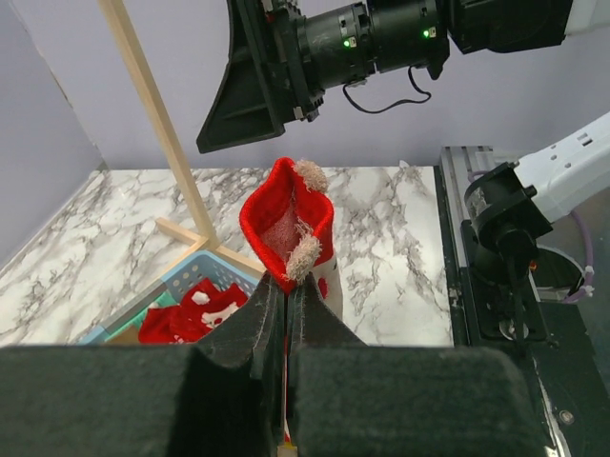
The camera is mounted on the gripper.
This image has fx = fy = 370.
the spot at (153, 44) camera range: 0.65 m
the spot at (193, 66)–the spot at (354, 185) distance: 0.36 m
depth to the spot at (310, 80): 0.29 m
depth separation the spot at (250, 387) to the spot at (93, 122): 0.74 m
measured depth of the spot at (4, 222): 0.64 m
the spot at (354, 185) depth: 0.68 m
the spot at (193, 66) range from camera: 0.67 m
